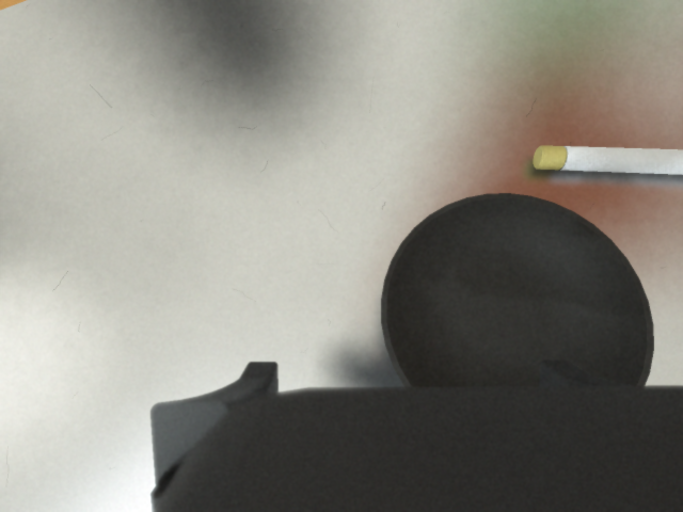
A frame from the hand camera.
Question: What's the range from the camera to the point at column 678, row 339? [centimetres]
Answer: 18.5 centimetres

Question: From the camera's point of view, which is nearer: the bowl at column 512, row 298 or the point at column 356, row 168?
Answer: The bowl at column 512, row 298

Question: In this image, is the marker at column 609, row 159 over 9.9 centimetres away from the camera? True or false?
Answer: True

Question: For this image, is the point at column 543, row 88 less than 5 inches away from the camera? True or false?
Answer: False

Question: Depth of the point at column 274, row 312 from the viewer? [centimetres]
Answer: 21.0 centimetres

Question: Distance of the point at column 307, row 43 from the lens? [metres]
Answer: 0.259 metres

